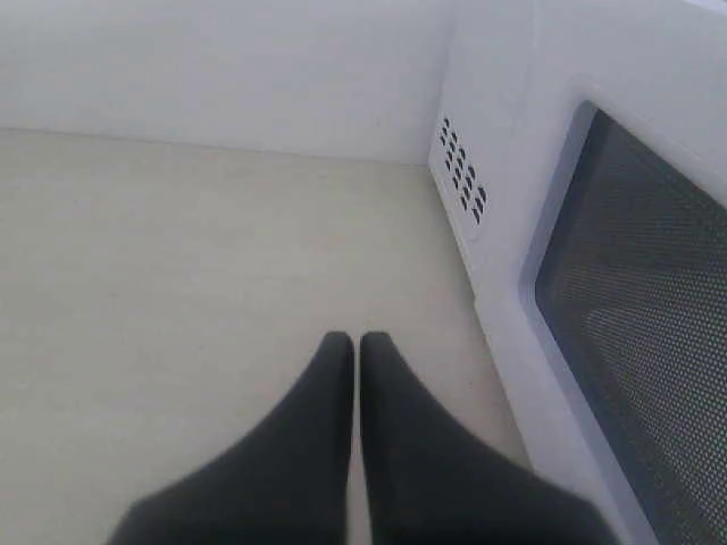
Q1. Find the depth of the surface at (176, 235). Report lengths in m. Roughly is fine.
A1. 0.50 metres, roughly.

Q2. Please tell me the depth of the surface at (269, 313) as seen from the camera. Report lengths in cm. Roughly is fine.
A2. 42 centimetres.

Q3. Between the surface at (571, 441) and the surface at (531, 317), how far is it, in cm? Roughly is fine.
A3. 9 centimetres

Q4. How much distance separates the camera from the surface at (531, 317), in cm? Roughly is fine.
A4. I'd estimate 36 centimetres.

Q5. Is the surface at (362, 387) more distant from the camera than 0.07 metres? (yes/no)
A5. Yes.

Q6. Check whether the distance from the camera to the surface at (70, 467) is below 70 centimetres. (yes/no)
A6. Yes.

